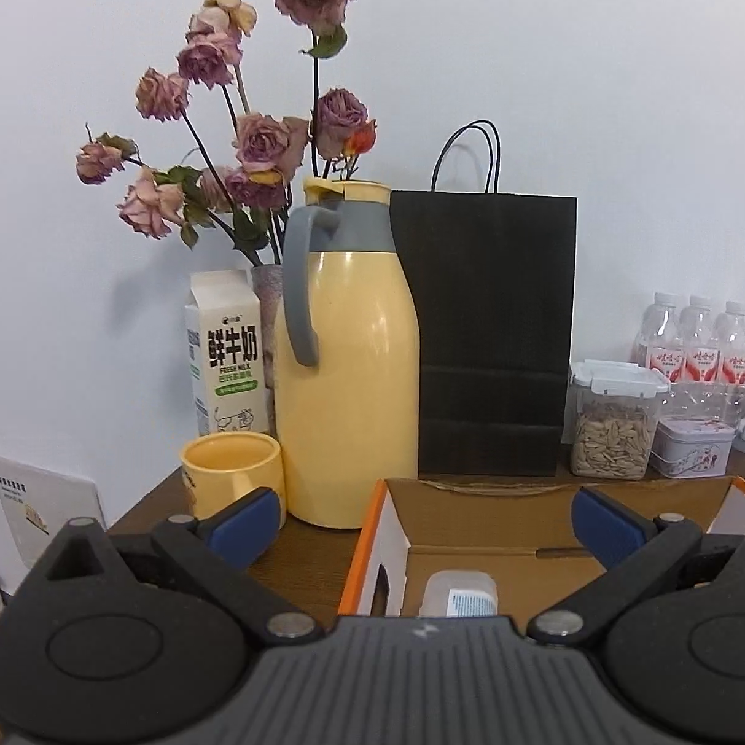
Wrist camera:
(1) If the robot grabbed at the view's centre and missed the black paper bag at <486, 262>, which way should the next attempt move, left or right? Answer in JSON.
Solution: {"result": "right"}
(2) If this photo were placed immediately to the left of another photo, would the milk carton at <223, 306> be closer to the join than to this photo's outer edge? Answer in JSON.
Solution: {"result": "no"}
